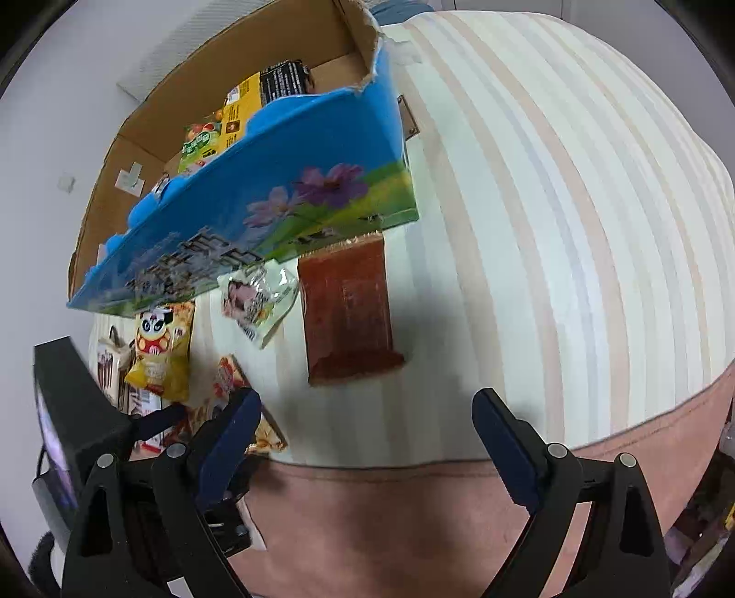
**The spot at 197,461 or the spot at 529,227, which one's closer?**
The spot at 197,461

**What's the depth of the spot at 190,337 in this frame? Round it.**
21 cm

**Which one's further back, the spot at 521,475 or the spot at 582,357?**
The spot at 582,357

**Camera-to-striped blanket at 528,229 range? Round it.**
13 cm

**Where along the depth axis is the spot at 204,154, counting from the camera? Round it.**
21 cm

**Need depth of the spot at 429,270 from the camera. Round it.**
15 cm

